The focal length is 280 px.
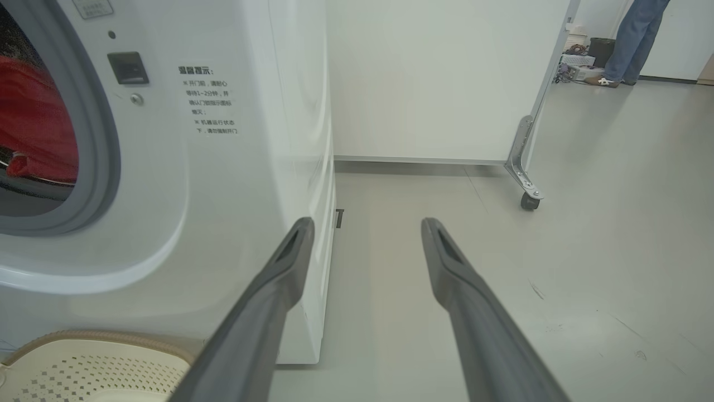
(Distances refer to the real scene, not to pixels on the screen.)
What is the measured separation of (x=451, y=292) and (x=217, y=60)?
178mm

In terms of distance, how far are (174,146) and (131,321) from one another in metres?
0.279

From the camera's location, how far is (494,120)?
2.626ft

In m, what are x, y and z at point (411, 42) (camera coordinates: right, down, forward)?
(0.137, -0.389, 0.678)

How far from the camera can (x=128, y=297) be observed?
0.308 meters

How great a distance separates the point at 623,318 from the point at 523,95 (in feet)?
1.891

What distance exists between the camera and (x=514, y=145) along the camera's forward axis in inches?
33.36

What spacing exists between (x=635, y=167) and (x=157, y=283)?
1.474m

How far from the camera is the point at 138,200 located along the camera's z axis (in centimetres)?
24.6

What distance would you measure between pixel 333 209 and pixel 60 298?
1.601ft

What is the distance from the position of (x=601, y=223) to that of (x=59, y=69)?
105.8cm

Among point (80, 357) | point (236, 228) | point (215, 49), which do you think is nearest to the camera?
point (215, 49)

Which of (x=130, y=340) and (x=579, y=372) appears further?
(x=579, y=372)

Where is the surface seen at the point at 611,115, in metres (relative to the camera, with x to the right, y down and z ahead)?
(1.393, -0.453, 1.448)

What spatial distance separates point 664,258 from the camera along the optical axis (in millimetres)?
633

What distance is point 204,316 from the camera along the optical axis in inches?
13.09

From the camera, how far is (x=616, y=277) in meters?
0.594

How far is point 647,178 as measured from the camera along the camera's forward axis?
934 millimetres

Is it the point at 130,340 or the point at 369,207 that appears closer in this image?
the point at 130,340

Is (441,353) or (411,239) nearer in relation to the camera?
(441,353)

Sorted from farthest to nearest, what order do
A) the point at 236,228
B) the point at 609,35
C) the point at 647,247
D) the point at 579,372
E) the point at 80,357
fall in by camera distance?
the point at 609,35 > the point at 647,247 > the point at 579,372 > the point at 80,357 > the point at 236,228

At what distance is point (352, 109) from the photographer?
0.789m

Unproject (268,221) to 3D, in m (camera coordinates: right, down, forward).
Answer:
(-0.077, 0.020, 0.240)
